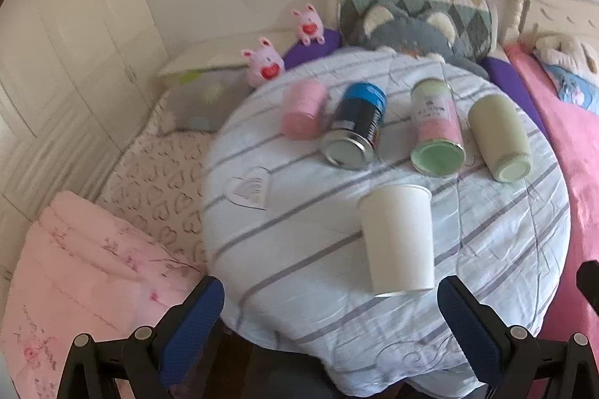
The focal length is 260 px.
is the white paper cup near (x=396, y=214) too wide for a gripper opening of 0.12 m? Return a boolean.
False

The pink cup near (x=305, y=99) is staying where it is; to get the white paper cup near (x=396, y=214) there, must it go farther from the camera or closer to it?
Farther

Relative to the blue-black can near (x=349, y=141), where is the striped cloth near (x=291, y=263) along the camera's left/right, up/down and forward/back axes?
Left: 0.060 m, down: 0.129 m and back: 0.018 m

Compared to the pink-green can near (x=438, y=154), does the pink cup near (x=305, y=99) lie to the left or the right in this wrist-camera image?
Left

